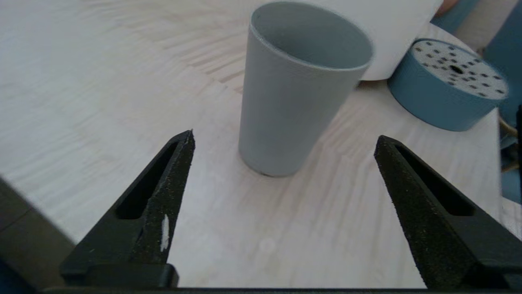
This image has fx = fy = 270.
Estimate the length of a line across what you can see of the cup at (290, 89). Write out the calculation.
Real span: about 7.1 cm
Edge pixels: (243, 85), (347, 95)
Apparent span = sqrt((347 - 243)^2 + (95 - 85)^2) = 104 px
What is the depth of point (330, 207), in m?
0.229
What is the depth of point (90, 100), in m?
0.259
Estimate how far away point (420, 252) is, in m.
0.096
